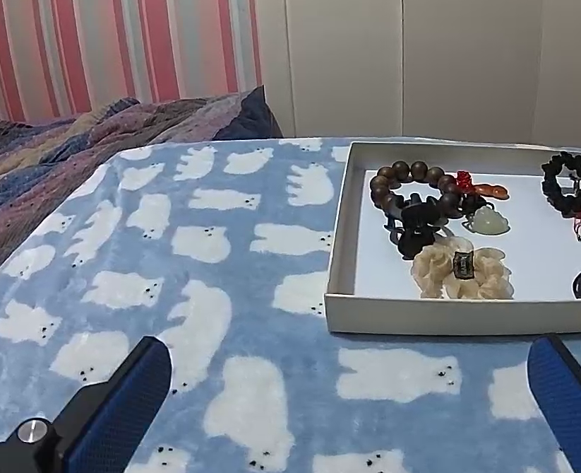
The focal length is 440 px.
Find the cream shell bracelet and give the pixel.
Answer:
(464, 271)

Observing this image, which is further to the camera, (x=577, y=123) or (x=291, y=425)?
(x=577, y=123)

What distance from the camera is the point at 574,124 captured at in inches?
41.40

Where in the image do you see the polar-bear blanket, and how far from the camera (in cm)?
(241, 404), 25.4 cm

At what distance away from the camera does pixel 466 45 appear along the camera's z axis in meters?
1.041

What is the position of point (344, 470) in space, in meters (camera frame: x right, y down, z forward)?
(0.026, 0.127, 0.211)

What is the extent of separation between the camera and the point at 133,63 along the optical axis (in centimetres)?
188.4

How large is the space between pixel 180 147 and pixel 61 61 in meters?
1.867

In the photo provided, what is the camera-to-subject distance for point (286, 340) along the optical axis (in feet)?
0.967

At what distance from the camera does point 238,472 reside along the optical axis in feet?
0.706

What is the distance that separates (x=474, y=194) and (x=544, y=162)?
124 mm

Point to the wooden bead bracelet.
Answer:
[412,185]

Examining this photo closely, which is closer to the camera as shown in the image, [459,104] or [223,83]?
[459,104]

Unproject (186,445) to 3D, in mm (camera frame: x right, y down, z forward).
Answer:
(-64, 122, 231)

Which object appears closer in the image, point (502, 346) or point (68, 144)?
point (502, 346)

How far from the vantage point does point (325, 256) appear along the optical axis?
36.7cm

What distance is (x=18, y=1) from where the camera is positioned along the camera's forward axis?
5.767 ft

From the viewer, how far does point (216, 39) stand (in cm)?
173.8

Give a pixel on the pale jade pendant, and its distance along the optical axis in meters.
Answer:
(488, 222), 0.366 meters

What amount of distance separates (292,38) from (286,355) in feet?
3.648

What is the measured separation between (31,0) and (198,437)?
241.5 cm

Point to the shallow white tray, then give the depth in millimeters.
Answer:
[524, 316], 254 millimeters
